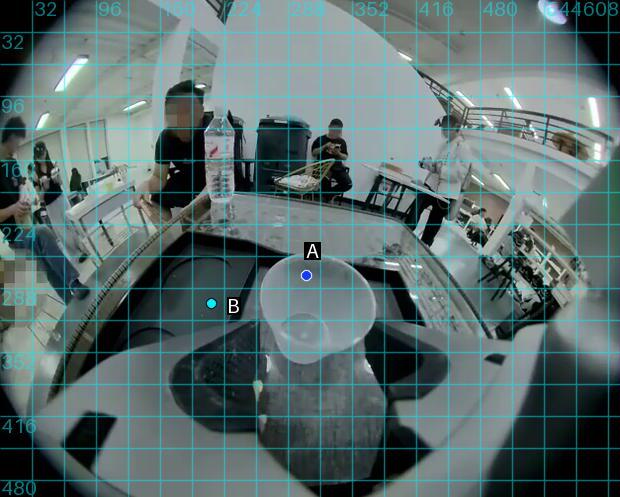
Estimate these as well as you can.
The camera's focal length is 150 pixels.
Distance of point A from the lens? 11.2 centimeters.
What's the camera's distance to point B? 11.9 centimeters.
